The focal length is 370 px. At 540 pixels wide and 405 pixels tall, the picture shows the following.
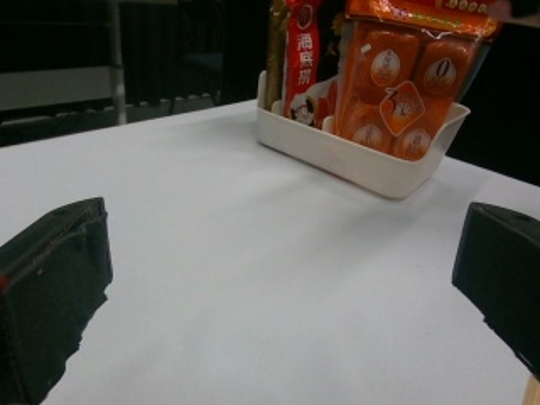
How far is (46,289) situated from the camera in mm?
63

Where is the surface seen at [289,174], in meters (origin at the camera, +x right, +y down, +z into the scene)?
(0.022, -0.033, 0.439)

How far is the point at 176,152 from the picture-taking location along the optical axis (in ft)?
1.468

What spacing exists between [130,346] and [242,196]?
0.199 meters

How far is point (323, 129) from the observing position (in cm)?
42.7

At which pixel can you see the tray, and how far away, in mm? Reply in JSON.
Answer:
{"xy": [361, 159], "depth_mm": 411}

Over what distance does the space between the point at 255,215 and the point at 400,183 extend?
16.5 centimetres

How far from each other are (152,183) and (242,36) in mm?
1218

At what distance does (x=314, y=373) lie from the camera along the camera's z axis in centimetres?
21.7

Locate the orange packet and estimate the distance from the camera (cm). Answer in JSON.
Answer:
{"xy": [397, 78], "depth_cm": 37.6}

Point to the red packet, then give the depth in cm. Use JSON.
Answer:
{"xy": [304, 51], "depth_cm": 42.3}

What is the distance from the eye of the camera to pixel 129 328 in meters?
0.222

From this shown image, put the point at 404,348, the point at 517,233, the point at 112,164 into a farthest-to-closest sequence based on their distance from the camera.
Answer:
the point at 112,164, the point at 404,348, the point at 517,233

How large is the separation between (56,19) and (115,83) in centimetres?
39.8

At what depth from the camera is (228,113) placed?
1.972ft

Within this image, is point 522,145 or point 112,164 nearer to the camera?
point 112,164

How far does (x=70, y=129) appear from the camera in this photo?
1.942 meters

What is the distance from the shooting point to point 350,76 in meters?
0.394

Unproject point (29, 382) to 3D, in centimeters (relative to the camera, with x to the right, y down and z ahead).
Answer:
(-4.0, 3.0, 5.9)

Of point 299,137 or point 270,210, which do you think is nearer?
point 270,210
